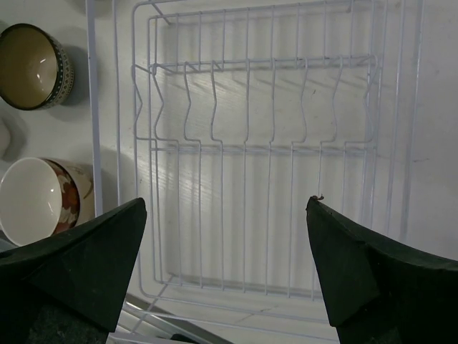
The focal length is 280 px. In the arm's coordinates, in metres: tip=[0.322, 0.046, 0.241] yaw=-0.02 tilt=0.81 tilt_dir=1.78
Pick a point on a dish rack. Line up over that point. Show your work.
Dish rack: at (265, 107)
Spot straight below the gripper: (272, 169)
Offset right in the picture ≈ -0.010 m
Offset up in the picture ≈ 0.081 m
Picture right, in the arm's axes = (cos(yaw), sin(yaw)) = (cos(-0.02), sin(-0.02)) = (1.000, -0.020)
Picture up, in the arm's axes = (-sin(yaw), cos(yaw)) = (0.020, 1.000)
Move = offset right × picture right + offset up × picture up = -0.010 × (1.000, -0.020) + 0.081 × (0.020, 1.000) = (-0.008, 0.081) m
Target = tip + move = (0.322, 0.046) + (-0.008, 0.081) = (0.314, 0.127) m
Length of the move = √((-0.008)² + 0.081²) = 0.081 m
Lined up before moving (within 0.02 m)? 0.081 ≥ 0.02, so no
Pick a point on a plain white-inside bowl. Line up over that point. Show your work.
Plain white-inside bowl: at (31, 196)
Spot straight below the gripper: (272, 169)
Offset right in the picture ≈ -0.348 m
Offset up in the picture ≈ -0.044 m
Picture right, in the arm's axes = (cos(yaw), sin(yaw)) = (cos(-0.02), sin(-0.02)) = (1.000, -0.020)
Picture up, in the arm's axes = (-sin(yaw), cos(yaw)) = (0.020, 1.000)
Move = offset right × picture right + offset up × picture up = -0.348 × (1.000, -0.020) + (-0.044) × (0.020, 1.000) = (-0.349, -0.037) m
Target = tip + move = (0.322, 0.046) + (-0.349, -0.037) = (-0.027, 0.009) m
Length of the move = √((-0.349)² + (-0.037)²) = 0.351 m
Lined up before moving (within 0.02 m)? 0.351 ≥ 0.02, so no
